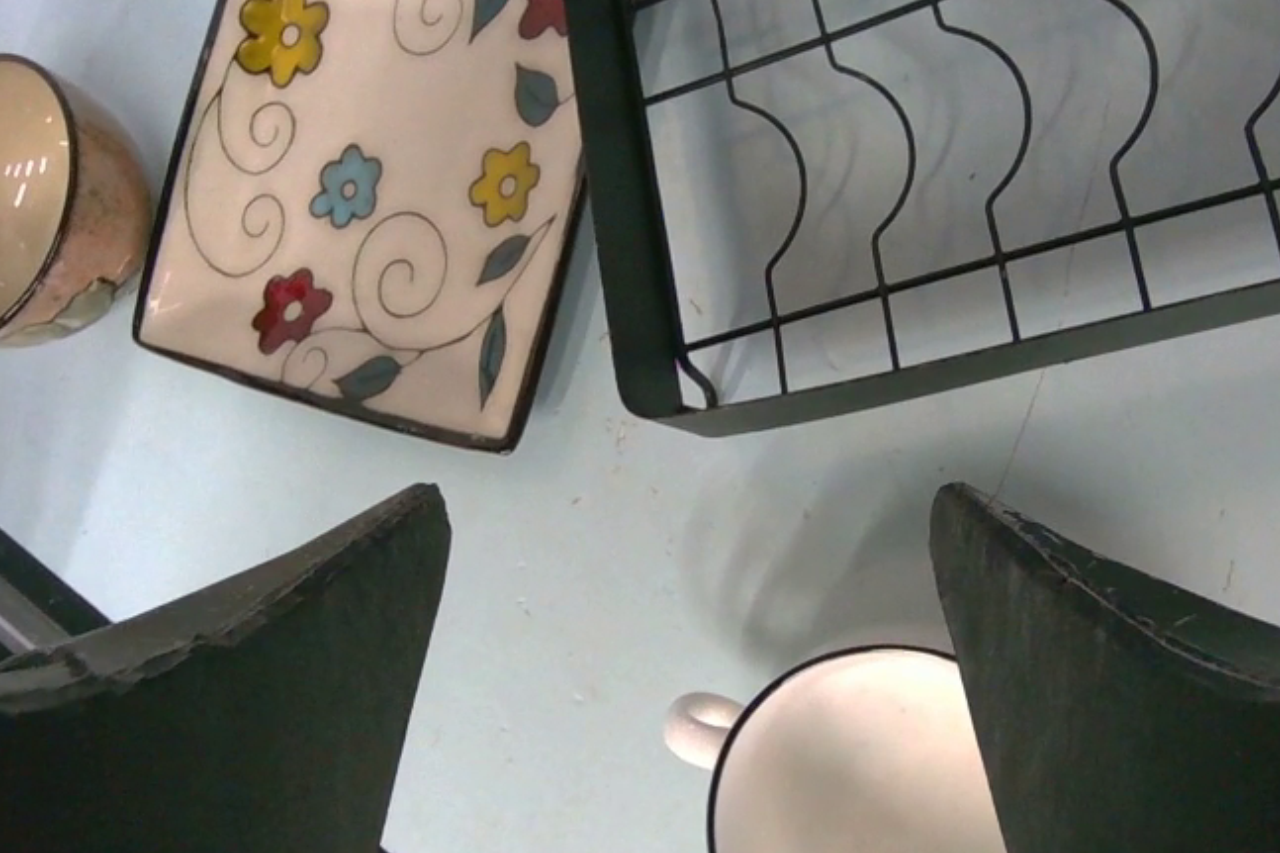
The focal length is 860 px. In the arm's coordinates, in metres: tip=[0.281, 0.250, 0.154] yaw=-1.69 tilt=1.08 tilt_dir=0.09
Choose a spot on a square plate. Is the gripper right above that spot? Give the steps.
Square plate: at (374, 187)
Where the gripper would land: (848, 517)
Offset right in the picture: about -0.190 m
Offset up in the picture: about 0.138 m
Picture right, in the arm's axes = (cos(yaw), sin(yaw)) = (cos(-1.69), sin(-1.69)) = (-0.119, -0.993)
Picture up, in the arm's axes = (-sin(yaw), cos(yaw)) = (0.993, -0.119)
Move = offset right * picture right + offset up * picture up = -0.190 * (-0.119, -0.993) + 0.138 * (0.993, -0.119) = (0.160, 0.172) m
Goal = tip + move = (0.281, 0.250) + (0.160, 0.172) = (0.441, 0.422) m
Distance to move = sqrt(0.160^2 + 0.172^2) = 0.235 m
Lined up (within 0.02 m)? 0.235 >= 0.02, so no
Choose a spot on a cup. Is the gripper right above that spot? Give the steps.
Cup: at (12, 212)
Where the gripper would land: (848, 517)
Offset right in the picture: about -0.396 m
Offset up in the picture: about 0.151 m
Picture right, in the arm's axes = (cos(yaw), sin(yaw)) = (cos(-1.69), sin(-1.69)) = (-0.119, -0.993)
Picture up, in the arm's axes = (-sin(yaw), cos(yaw)) = (0.993, -0.119)
Move = offset right * picture right + offset up * picture up = -0.396 * (-0.119, -0.993) + 0.151 * (0.993, -0.119) = (0.197, 0.375) m
Goal = tip + move = (0.281, 0.250) + (0.197, 0.375) = (0.478, 0.625) m
Distance to move = sqrt(0.197^2 + 0.375^2) = 0.424 m
Lined up (within 0.02 m)? 0.424 >= 0.02, so no
